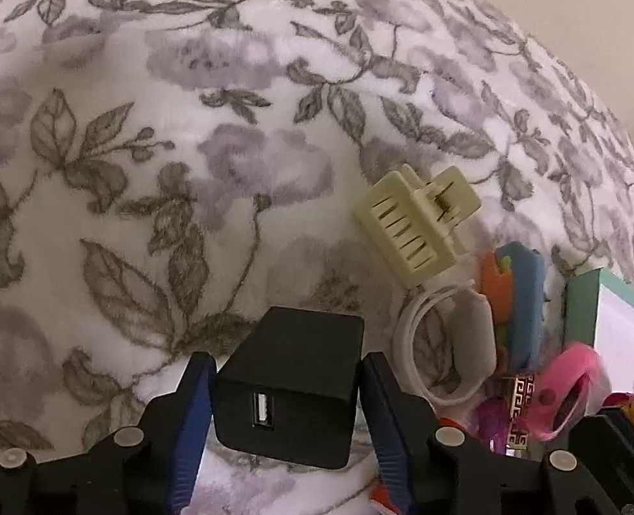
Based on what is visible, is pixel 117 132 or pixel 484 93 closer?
pixel 117 132

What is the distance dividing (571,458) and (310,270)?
134 millimetres

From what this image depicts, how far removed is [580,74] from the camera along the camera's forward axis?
358 mm

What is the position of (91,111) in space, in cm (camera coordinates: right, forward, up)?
(-11.1, 16.5, 7.4)

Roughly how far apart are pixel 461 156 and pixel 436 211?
93mm

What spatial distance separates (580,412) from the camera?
172mm

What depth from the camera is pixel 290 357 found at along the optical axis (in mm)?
116

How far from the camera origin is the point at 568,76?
1.141 ft

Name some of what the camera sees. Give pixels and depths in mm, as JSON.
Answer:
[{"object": "black charger", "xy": [291, 393], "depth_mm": 101}]

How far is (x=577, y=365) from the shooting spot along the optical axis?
0.153 m

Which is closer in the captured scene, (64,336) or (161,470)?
(161,470)

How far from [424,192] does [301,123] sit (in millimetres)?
79

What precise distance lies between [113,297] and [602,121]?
1.606 ft

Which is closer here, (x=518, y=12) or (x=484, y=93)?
(x=484, y=93)

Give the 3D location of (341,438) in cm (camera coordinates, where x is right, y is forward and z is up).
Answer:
(0.8, 10.4, -5.1)

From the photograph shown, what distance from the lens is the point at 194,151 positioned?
0.177 m

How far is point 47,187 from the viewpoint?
5.82 inches

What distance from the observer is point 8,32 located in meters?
0.159
